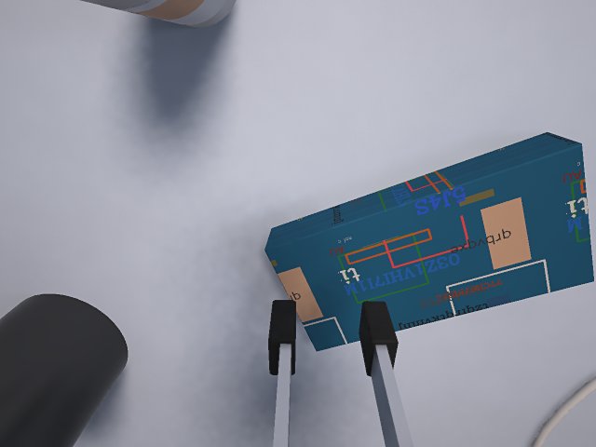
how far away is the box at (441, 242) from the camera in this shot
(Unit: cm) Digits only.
17.8
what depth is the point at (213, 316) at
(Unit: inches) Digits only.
9.7
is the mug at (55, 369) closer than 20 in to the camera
Yes
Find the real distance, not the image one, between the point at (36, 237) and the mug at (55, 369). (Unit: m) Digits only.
0.085
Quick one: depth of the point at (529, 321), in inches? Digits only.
9.0
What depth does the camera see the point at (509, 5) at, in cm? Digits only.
15.7
